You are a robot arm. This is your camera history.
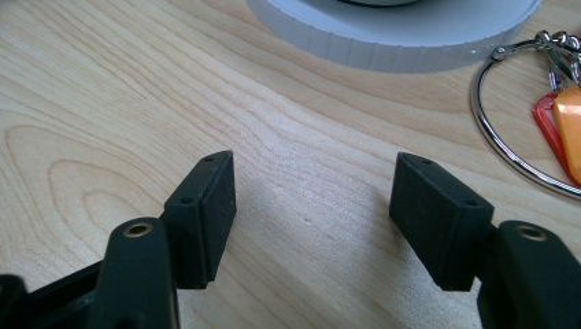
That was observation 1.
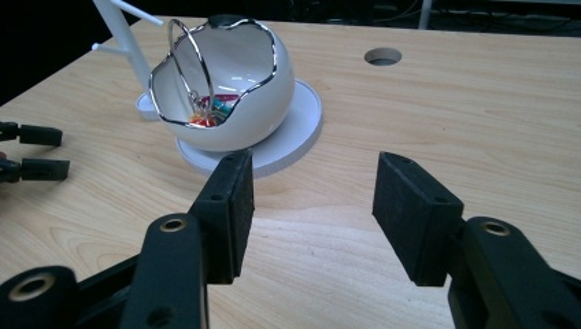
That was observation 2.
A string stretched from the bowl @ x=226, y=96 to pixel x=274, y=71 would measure 79 millimeters.
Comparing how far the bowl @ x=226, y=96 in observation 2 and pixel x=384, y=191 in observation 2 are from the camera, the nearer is pixel x=384, y=191 in observation 2.
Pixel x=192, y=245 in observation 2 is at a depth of 62 millimeters.
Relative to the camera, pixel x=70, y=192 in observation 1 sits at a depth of 110 millimeters.
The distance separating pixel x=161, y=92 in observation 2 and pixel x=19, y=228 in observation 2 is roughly 200 millimeters.
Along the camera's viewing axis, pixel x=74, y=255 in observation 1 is 99 millimeters out.
